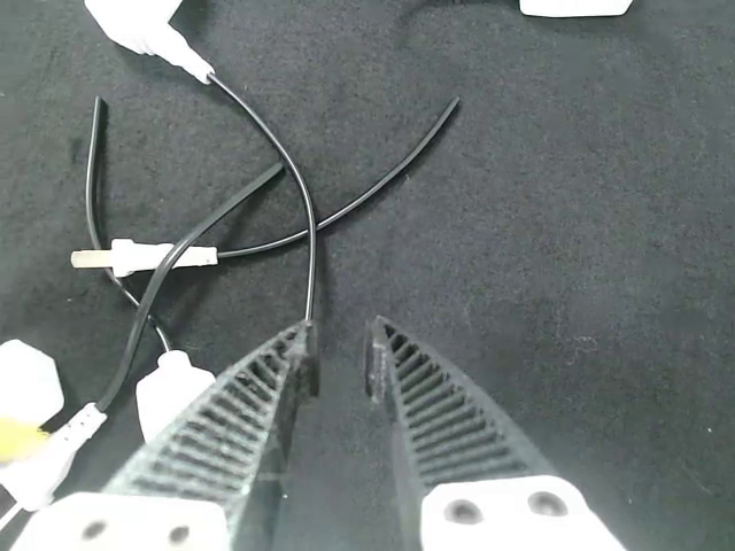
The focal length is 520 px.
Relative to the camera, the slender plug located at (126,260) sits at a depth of 20.0 centimeters.
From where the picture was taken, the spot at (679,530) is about 18.3 centimeters away.
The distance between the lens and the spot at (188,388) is 18.3 centimeters.
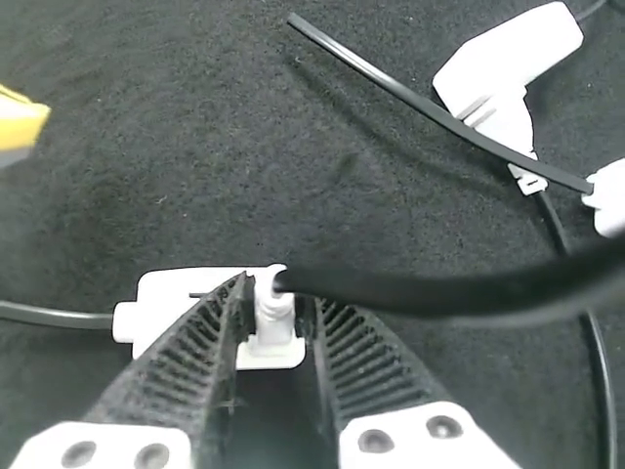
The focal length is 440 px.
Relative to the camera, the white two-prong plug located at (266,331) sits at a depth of 12.4 centimeters.
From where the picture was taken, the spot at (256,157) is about 16.5 centimeters away.
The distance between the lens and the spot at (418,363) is 9.2 centimeters.
